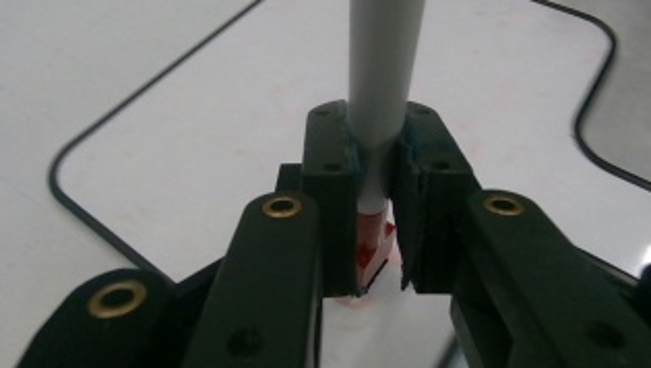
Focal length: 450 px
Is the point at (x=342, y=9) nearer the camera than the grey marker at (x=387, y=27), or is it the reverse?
grey marker at (x=387, y=27)
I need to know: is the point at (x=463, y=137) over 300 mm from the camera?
no
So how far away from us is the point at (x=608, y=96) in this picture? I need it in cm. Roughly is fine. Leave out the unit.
18
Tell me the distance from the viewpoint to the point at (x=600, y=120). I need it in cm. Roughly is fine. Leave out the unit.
17
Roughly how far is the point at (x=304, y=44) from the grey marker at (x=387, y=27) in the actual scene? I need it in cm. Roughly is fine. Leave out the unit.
14
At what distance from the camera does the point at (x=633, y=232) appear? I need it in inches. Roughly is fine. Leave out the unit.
6
